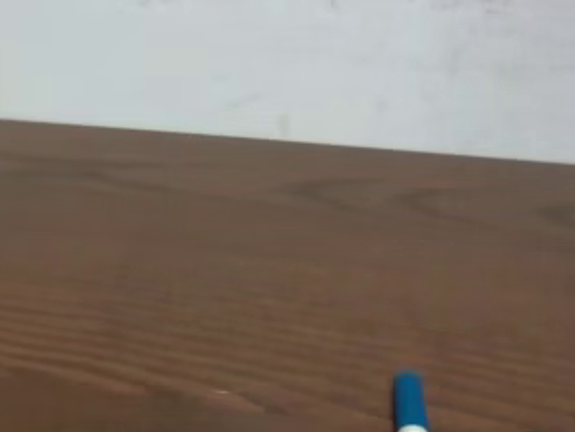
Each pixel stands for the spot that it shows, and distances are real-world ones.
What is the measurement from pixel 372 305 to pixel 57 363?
19.8 cm

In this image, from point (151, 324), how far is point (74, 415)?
0.082 metres

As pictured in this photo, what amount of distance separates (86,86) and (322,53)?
0.243 meters

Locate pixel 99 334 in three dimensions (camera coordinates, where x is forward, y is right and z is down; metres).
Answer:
(0.368, -0.114, 0.071)

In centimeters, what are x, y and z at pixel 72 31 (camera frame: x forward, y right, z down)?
(60.9, -21.4, -18.3)

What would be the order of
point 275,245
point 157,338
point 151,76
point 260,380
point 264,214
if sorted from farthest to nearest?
point 151,76 > point 264,214 > point 275,245 > point 157,338 > point 260,380

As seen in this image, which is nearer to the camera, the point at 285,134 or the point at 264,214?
the point at 264,214

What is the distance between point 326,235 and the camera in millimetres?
483

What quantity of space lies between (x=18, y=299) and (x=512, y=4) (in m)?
0.458

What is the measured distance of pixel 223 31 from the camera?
1.943 ft

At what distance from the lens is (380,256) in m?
0.460

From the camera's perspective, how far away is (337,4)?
0.569 m

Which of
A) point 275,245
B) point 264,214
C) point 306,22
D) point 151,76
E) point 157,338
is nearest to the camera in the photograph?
point 157,338

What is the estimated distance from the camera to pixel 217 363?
0.353 metres

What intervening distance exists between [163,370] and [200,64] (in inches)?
13.98

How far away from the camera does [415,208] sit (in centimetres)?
52.7

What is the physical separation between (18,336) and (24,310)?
0.97 inches

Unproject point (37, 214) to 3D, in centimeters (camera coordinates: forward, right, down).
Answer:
(48.9, -20.3, -0.2)

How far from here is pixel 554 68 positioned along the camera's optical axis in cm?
57.7

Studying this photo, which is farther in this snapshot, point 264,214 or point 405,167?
point 405,167

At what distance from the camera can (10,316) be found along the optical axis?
375 mm

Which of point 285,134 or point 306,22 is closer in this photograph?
point 306,22

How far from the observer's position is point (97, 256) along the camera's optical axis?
1.444ft
